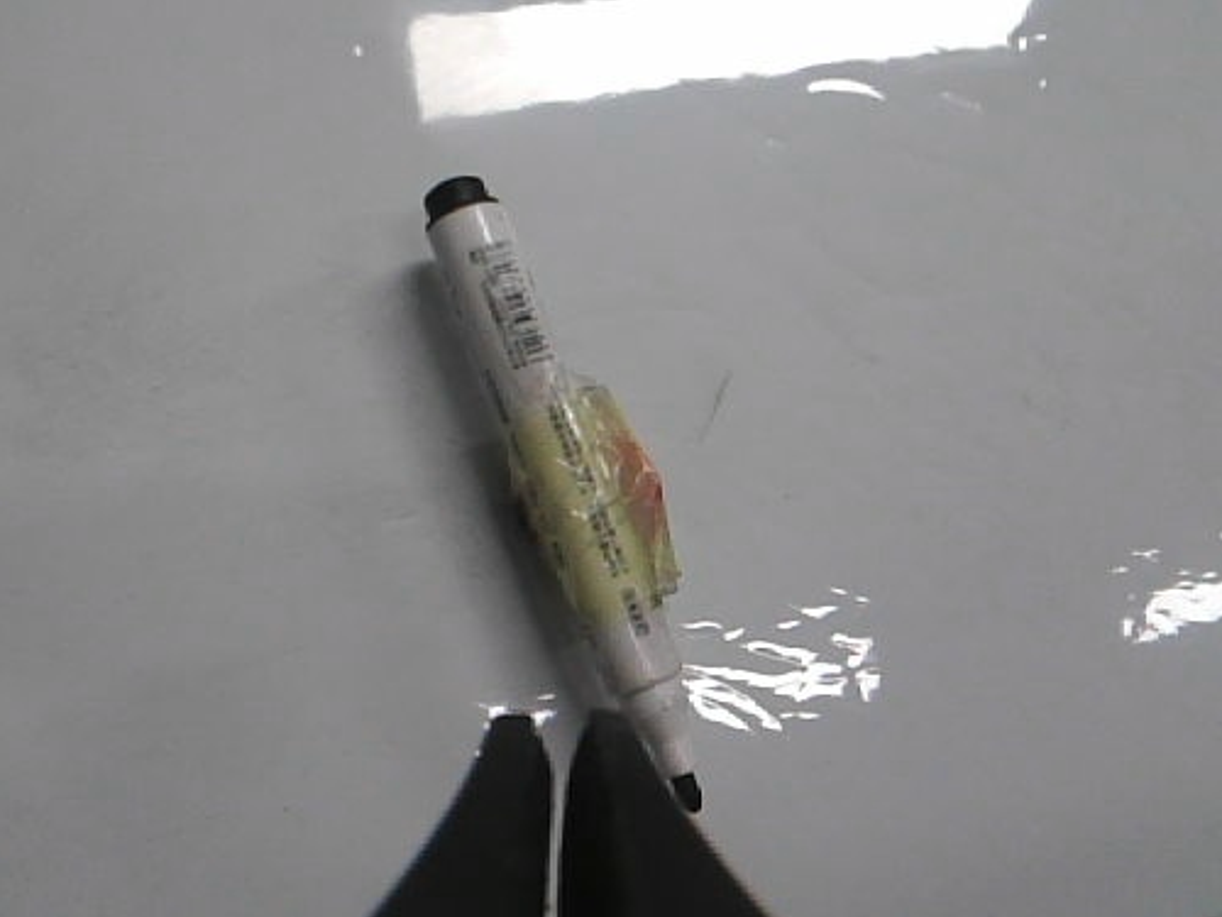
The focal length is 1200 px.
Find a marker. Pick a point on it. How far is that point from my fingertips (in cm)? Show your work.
Where the fingertips would meet: pixel (554, 800), depth ≈ 11.6 cm
Marker: pixel (587, 482), depth ≈ 23.3 cm
Forward = object depth - fingertip depth = 23.3 - 11.6 = 11.7 cm
Right of the fingertips ≈ 0.6 cm
Down from the fingertips ≈ -2.8 cm
Total distance = √(forward² + right² + down²) = √(11.7² + 0.6² + (-2.8)²) = 12.0 cm
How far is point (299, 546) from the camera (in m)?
0.246
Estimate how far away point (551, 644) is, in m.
0.252
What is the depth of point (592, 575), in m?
0.230
